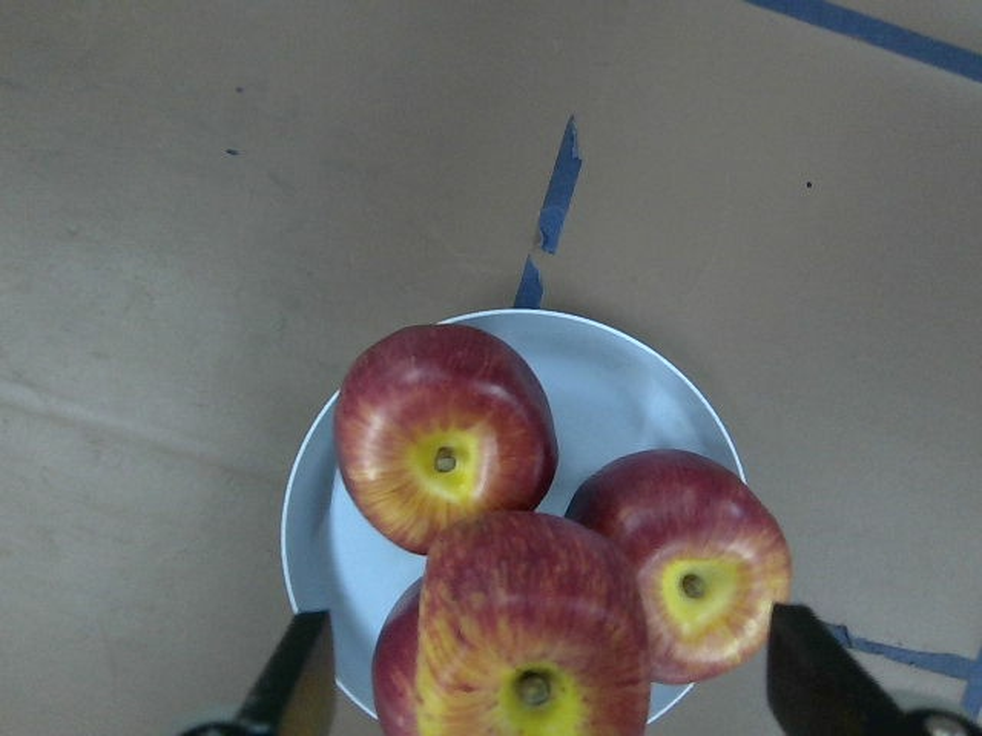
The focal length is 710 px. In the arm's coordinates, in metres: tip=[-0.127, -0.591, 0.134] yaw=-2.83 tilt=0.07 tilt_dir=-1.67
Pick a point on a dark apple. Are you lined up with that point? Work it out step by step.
Dark apple: at (527, 612)
Where the gripper would land: (545, 617)
Offset right in the picture ≈ -0.004 m
Offset up in the picture ≈ 0.001 m
Picture right, in the arm's axes = (cos(yaw), sin(yaw)) = (cos(-2.83), sin(-2.83)) = (-0.952, -0.307)
Picture up, in the arm's axes = (-sin(yaw), cos(yaw)) = (0.307, -0.952)
Move = offset right · picture right + offset up · picture up = -0.004 · (-0.952, -0.307) + 0.001 · (0.307, -0.952) = (0.004, 0.000) m
Target = tip + move = (-0.127, -0.591) + (0.004, 0.000) = (-0.123, -0.591) m
Length of the move = √(0.004² + 0.000²) = 0.004 m
Lined up (within 0.02 m)? 0.004 < 0.02, so yes
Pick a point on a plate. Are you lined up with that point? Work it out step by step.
Plate: at (622, 399)
Where the gripper would land: (545, 617)
Offset right in the picture ≈ 0.042 m
Offset up in the picture ≈ 0.040 m
Picture right, in the arm's axes = (cos(yaw), sin(yaw)) = (cos(-2.83), sin(-2.83)) = (-0.952, -0.307)
Picture up, in the arm's axes = (-sin(yaw), cos(yaw)) = (0.307, -0.952)
Move = offset right · picture right + offset up · picture up = 0.042 · (-0.952, -0.307) + 0.040 · (0.307, -0.952) = (-0.028, -0.051) m
Target = tip + move = (-0.127, -0.591) + (-0.028, -0.051) = (-0.155, -0.642) m
Length of the move = √((-0.028)² + (-0.051)²) = 0.058 m
Lined up (within 0.02 m)? 0.058 ≥ 0.02, so no
